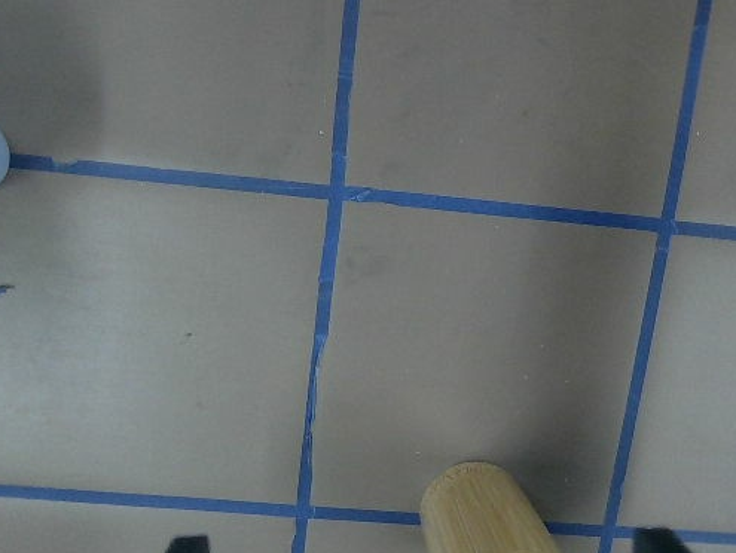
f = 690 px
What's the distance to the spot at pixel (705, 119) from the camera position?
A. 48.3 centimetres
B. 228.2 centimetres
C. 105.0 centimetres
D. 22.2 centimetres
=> A.
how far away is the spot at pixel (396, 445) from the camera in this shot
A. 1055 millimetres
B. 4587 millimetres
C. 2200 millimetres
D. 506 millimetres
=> D.
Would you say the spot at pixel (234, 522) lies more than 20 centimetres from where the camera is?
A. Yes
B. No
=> A.
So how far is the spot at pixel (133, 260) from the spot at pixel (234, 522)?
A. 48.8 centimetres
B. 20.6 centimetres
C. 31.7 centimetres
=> B.
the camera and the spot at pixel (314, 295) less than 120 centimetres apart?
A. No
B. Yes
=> B.
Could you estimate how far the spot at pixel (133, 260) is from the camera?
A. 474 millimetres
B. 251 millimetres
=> A.
